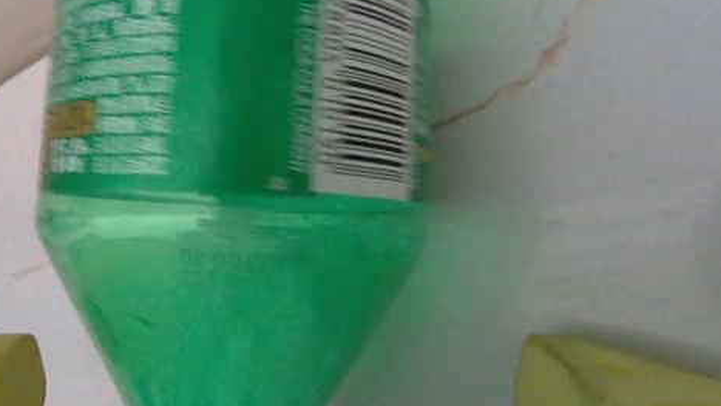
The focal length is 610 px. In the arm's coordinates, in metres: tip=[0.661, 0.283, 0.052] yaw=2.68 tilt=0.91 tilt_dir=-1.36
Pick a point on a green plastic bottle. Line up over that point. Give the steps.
Green plastic bottle: at (244, 90)
Where the gripper would land: (280, 366)
Gap right in the image ≈ 0.013 m (as if seen from straight overhead; perspective puts the point's pixel left of the landing spot)
Gap up in the image ≈ 0.036 m
Image right, in the arm's axes = (cos(yaw), sin(yaw)) = (cos(2.68), sin(2.68)) = (-0.895, 0.445)
Image up, in the arm's axes = (-sin(yaw), cos(yaw)) = (-0.445, -0.895)
Move = gap right × image right + gap up × image up = 0.013 × (-0.895, 0.445) + 0.036 × (-0.445, -0.895) = (-0.028, -0.026) m
Target = tip + move = (0.661, 0.283) + (-0.028, -0.026) = (0.633, 0.257) m
Distance to move = √((-0.028)² + (-0.026)²) = 0.038 m
Lined up before moving (within 0.02 m)? 0.038 ≥ 0.02, so no
